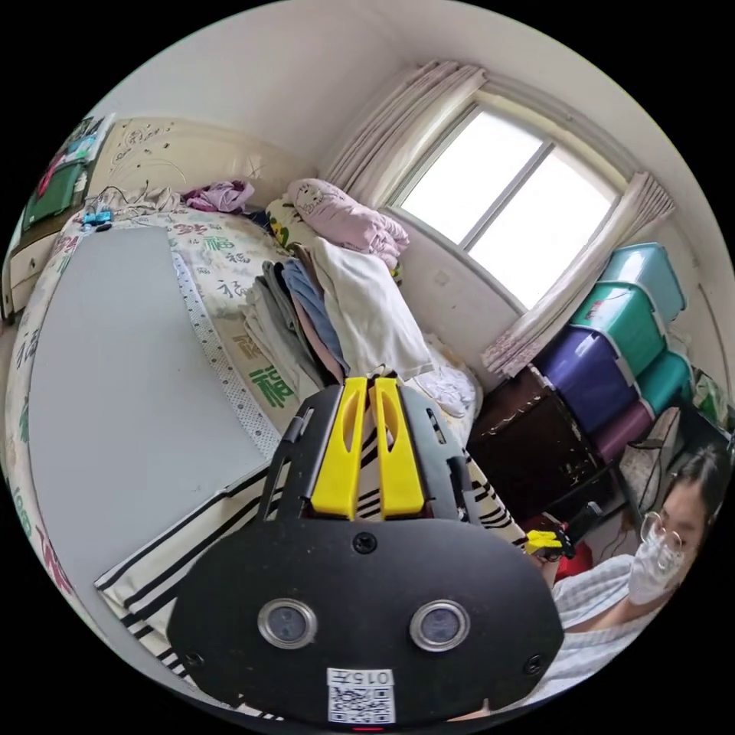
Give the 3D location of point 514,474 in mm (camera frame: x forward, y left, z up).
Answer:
(1112, -929, -640)

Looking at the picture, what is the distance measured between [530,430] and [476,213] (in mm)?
2020

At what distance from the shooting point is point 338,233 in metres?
1.25

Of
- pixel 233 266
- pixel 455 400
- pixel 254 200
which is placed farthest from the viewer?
pixel 254 200

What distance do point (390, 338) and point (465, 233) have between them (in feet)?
6.42

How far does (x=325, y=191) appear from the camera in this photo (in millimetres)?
1271

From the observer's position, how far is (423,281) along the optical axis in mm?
1884

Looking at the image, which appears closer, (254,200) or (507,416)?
(507,416)

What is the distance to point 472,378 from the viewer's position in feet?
5.45

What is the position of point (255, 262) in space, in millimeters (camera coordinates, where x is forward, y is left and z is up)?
(1003, 634, 622)

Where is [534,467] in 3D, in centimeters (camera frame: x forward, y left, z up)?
(102.4, -102.1, -57.4)

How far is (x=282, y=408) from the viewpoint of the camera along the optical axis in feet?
1.76

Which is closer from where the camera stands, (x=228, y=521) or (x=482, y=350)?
(x=228, y=521)

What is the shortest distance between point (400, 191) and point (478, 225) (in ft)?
3.13

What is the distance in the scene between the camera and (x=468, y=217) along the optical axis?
1682mm

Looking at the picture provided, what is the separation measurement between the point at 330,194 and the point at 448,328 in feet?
5.00

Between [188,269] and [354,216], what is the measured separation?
1021mm

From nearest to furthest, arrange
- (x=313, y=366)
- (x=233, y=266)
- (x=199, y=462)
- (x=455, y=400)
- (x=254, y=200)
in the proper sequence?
1. (x=199, y=462)
2. (x=313, y=366)
3. (x=233, y=266)
4. (x=455, y=400)
5. (x=254, y=200)

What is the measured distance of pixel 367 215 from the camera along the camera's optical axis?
3.824 feet

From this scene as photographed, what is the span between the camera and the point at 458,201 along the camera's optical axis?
167.8 cm

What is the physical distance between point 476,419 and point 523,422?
1.506ft

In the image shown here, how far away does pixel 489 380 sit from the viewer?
5.876 ft
